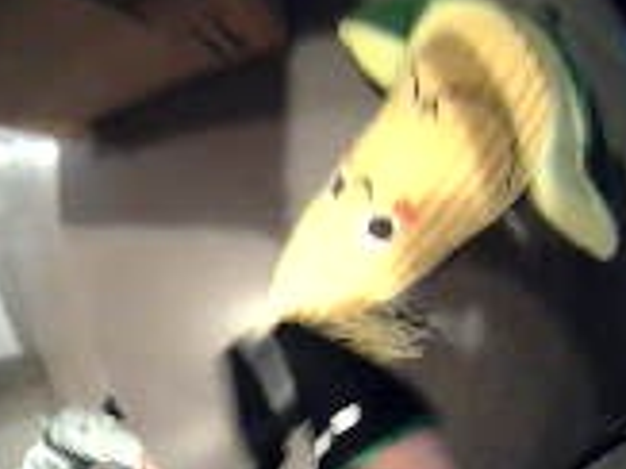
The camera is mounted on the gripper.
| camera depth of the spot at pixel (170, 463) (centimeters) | 20.5 |
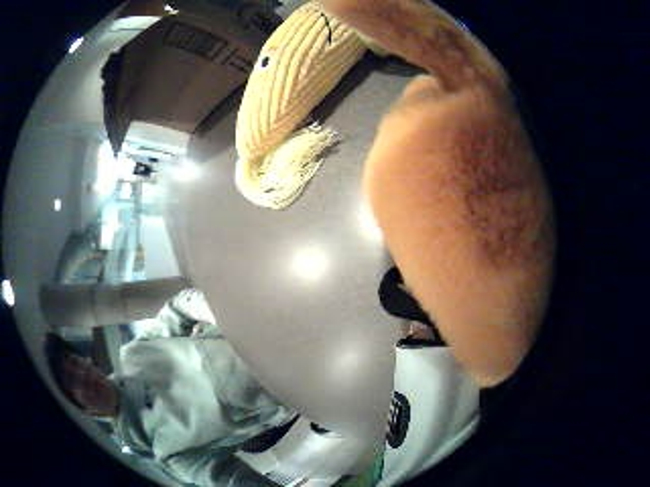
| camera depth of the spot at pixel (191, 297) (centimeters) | 44.3 |
